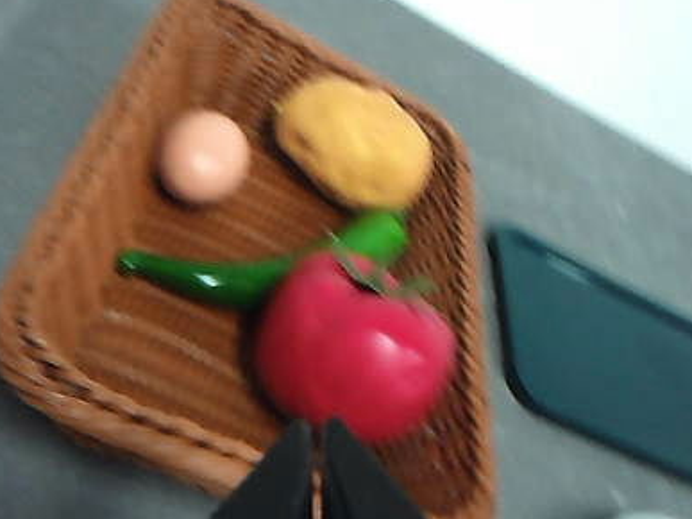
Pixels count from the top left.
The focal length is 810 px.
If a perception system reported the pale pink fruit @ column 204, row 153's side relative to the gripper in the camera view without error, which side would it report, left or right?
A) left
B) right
A
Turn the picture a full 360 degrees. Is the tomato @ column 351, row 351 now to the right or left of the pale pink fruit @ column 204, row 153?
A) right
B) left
A
